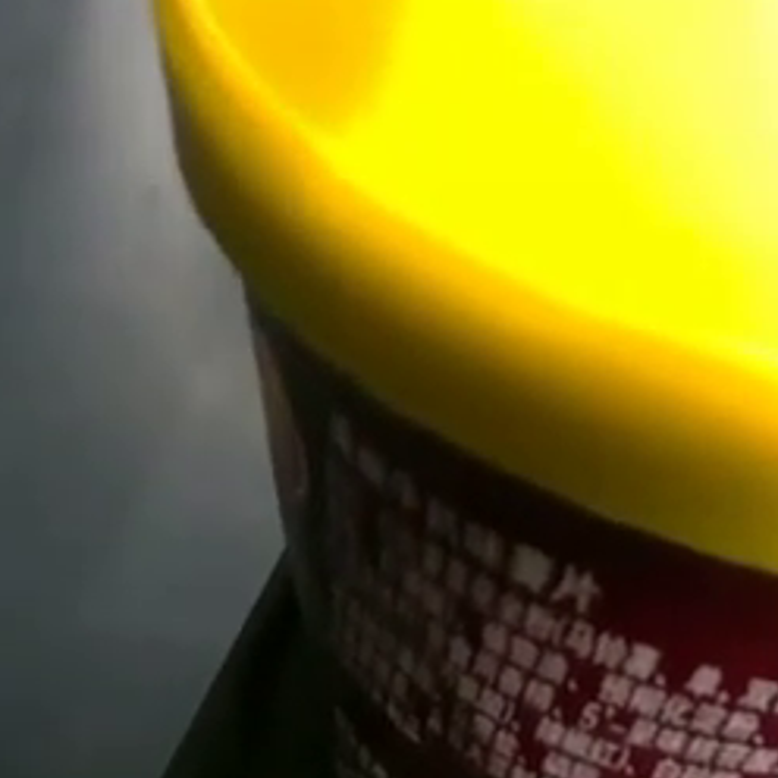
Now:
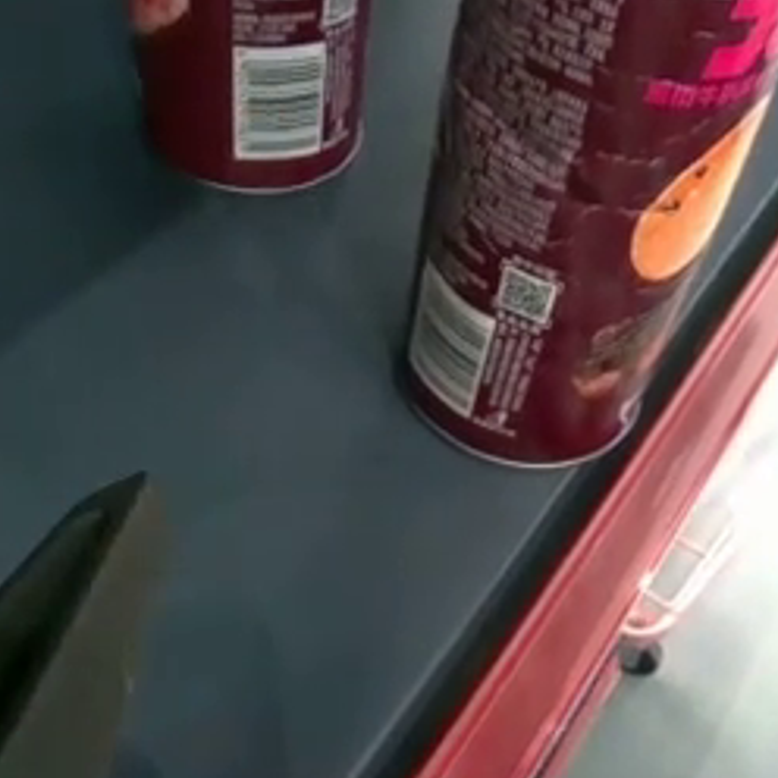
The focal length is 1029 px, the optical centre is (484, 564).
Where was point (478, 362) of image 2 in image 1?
out of view
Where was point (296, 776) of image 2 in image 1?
out of view
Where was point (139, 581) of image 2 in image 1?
on the gripper
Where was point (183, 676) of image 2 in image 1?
out of view
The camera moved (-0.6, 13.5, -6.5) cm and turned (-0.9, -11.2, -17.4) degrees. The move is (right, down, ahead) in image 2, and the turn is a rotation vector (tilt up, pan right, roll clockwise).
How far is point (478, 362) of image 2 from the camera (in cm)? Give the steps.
Same point in image 1: out of view, so can't triangulate
Depth ≈ 23.7 cm
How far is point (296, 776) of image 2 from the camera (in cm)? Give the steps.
Same point in image 1: out of view, so can't triangulate
Depth ≈ 20.5 cm
